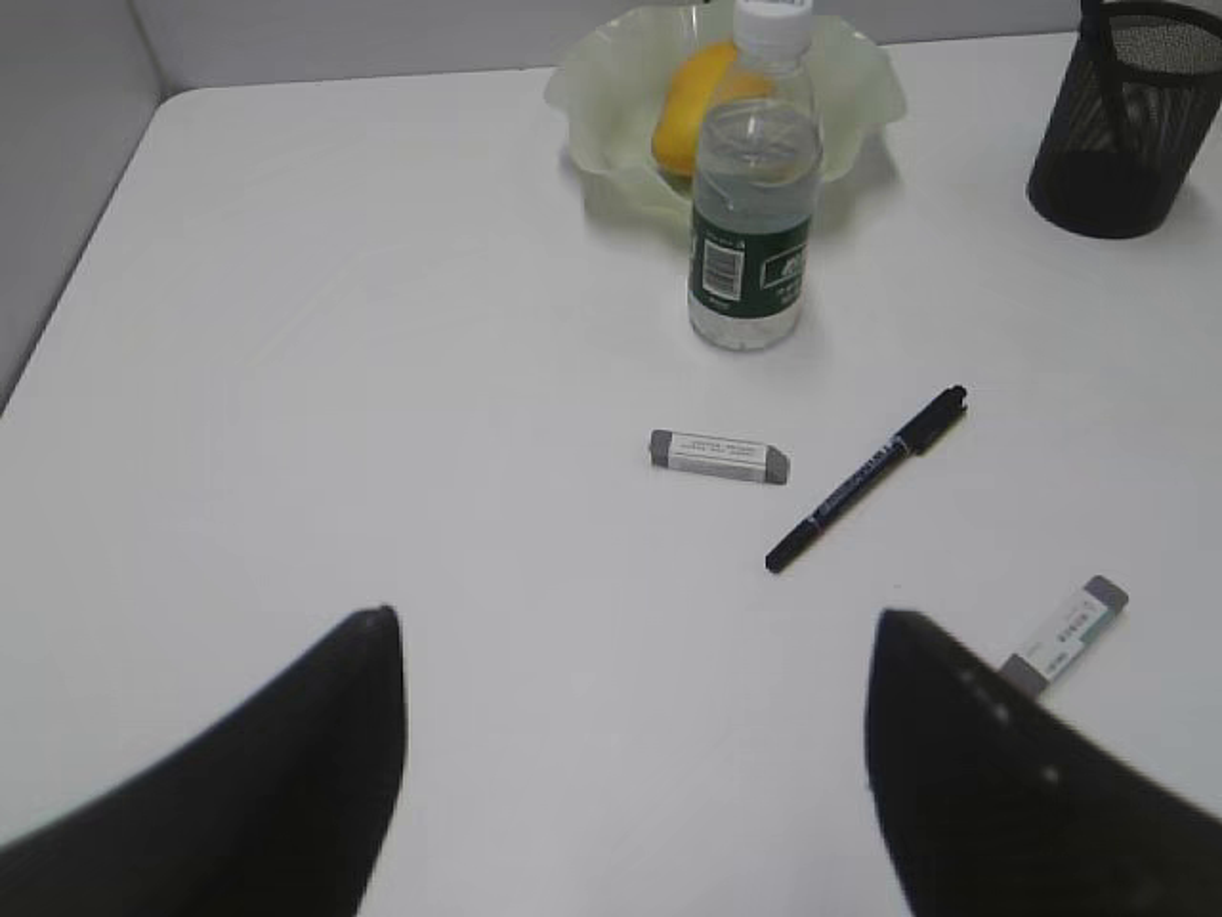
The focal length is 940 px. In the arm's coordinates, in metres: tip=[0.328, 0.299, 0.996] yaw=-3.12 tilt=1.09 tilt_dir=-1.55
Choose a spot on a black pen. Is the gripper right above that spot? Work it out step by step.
Black pen: at (923, 430)
Spot straight below the gripper: below the image
Offset right in the image: about 0.140 m
Offset up in the image: about 0.237 m
Image right, in the arm's axes = (cos(yaw), sin(yaw)) = (cos(-3.12), sin(-3.12)) = (-1.000, -0.022)
Image up, in the arm's axes = (-sin(yaw), cos(yaw)) = (0.022, -1.000)
Move = offset right * image right + offset up * image up = 0.140 * (-1.000, -0.022) + 0.237 * (0.022, -1.000) = (-0.135, -0.240) m
Goal = tip + move = (0.328, 0.299) + (-0.135, -0.240) = (0.193, 0.059) m
Length of the move = sqrt((-0.135)^2 + (-0.240)^2) = 0.275 m
Lined up (within 0.02 m)? 0.275 >= 0.02, so no
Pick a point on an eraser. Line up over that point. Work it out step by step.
Eraser: at (739, 459)
Spot straight below the gripper: below the image
Offset right in the image: about 0.053 m
Offset up in the image: about 0.222 m
Image right, in the arm's axes = (cos(yaw), sin(yaw)) = (cos(-3.12), sin(-3.12)) = (-1.000, -0.022)
Image up, in the arm's axes = (-sin(yaw), cos(yaw)) = (0.022, -1.000)
Move = offset right * image right + offset up * image up = 0.053 * (-1.000, -0.022) + 0.222 * (0.022, -1.000) = (-0.048, -0.223) m
Goal = tip + move = (0.328, 0.299) + (-0.048, -0.223) = (0.280, 0.076) m
Length of the move = sqrt((-0.048)^2 + (-0.223)^2) = 0.228 m
Lined up before the move (within 0.02 m)? 0.228 >= 0.02, so no
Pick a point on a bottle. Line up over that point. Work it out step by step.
Bottle: at (760, 148)
Spot straight below the gripper: below the image
Offset right in the image: about 0.059 m
Offset up in the image: about 0.306 m
Image right, in the arm's axes = (cos(yaw), sin(yaw)) = (cos(-3.12), sin(-3.12)) = (-1.000, -0.022)
Image up, in the arm's axes = (-sin(yaw), cos(yaw)) = (0.022, -1.000)
Move = offset right * image right + offset up * image up = 0.059 * (-1.000, -0.022) + 0.306 * (0.022, -1.000) = (-0.052, -0.307) m
Goal = tip + move = (0.328, 0.299) + (-0.052, -0.307) = (0.276, -0.008) m
Length of the move = sqrt((-0.052)^2 + (-0.307)^2) = 0.311 m
Lined up before the move (within 0.02 m)? 0.311 >= 0.02, so no
